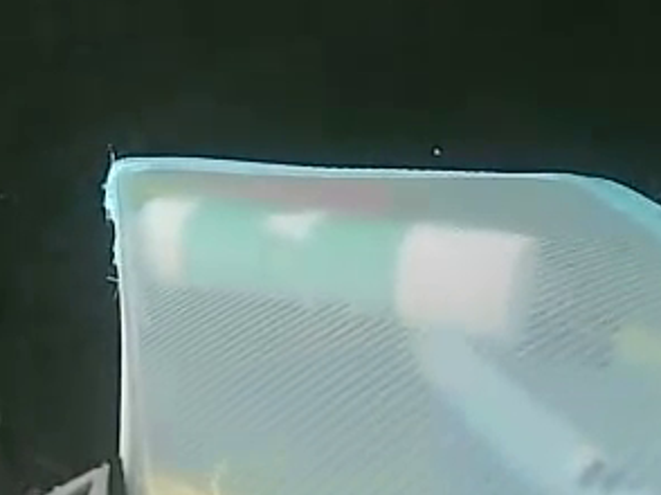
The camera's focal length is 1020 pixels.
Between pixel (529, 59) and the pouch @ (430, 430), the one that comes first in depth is the pouch @ (430, 430).
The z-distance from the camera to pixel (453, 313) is 22.3 centimetres.
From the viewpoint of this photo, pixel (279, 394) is 19.3 centimetres away.
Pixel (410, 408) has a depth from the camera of 19.8 centimetres.
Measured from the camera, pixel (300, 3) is 26.4 centimetres away.
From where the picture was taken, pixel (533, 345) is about 21.8 centimetres away.
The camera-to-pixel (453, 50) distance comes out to 26.9 centimetres.
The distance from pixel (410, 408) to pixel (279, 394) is 2.6 centimetres.
